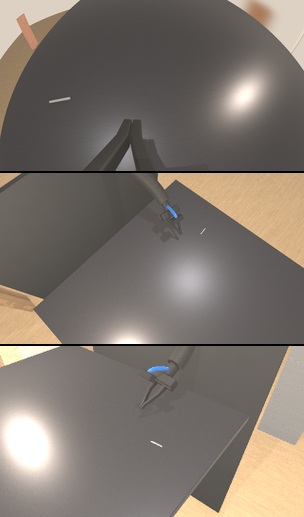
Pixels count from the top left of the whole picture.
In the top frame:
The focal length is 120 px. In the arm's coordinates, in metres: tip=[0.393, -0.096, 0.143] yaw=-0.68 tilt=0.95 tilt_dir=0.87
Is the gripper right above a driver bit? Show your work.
Driver bit: at (60, 99)
Spot straight below the gripper: (137, 138)
Offset right in the image ~ -0.128 m
Offset up in the image ~ 0.045 m
Image right, in the arm's axes = (cos(yaw), sin(yaw)) = (cos(-0.68), sin(-0.68)) = (0.778, -0.629)
Image up, in the arm's axes = (-sin(yaw), cos(yaw)) = (0.629, 0.778)
Move = offset right * image right + offset up * image up = -0.128 * (0.778, -0.629) + 0.045 * (0.629, 0.778) = (-0.071, 0.116) m
Target = tip + move = (0.393, -0.096) + (-0.071, 0.116) = (0.322, 0.020) m
Length of the move = sqrt((-0.071)**2 + 0.116**2) = 0.136 m
Lined up (within 0.02 m)? 0.136 >= 0.02, so no
